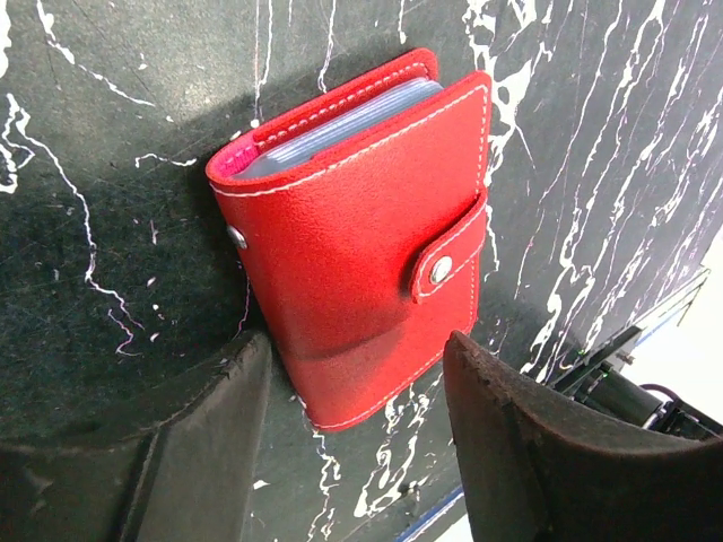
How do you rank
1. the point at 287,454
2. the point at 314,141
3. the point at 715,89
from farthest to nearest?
the point at 715,89 → the point at 287,454 → the point at 314,141

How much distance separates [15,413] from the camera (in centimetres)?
11.0

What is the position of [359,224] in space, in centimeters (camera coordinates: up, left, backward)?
(1.1, 0.0, -12.0)

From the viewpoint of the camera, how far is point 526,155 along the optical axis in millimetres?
199

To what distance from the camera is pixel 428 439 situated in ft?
0.934

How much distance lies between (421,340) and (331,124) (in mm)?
84

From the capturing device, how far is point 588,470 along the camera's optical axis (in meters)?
0.054

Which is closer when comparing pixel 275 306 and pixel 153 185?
pixel 153 185

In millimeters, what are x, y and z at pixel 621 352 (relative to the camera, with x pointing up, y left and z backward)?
(-83, -265, -492)

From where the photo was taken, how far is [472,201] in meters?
0.149

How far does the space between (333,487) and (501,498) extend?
0.164m

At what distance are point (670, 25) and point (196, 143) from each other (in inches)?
9.24

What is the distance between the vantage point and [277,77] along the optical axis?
11.2cm

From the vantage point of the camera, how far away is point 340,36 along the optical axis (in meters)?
0.117

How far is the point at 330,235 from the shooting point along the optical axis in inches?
4.59

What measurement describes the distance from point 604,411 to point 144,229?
0.436 meters

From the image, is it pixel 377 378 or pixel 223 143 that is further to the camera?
pixel 377 378

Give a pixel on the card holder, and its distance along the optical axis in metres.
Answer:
(366,243), 0.126 metres
